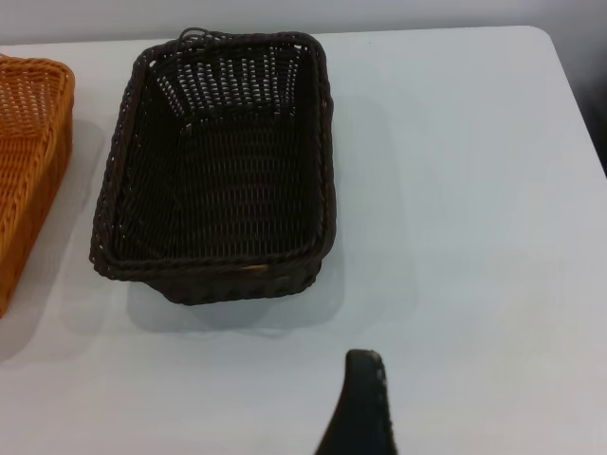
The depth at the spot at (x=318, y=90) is 52.3 cm.
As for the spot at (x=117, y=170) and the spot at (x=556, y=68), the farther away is the spot at (x=556, y=68).
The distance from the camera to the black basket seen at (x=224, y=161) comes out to 59.0 cm.
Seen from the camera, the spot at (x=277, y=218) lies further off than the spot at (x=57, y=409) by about 7.8 cm.
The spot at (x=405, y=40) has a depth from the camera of 69.2 cm.
